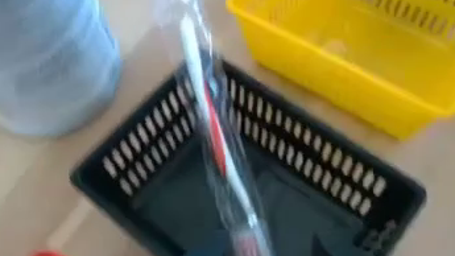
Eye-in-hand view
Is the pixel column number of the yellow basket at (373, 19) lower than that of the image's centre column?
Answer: no
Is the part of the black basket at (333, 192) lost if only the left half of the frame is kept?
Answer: yes
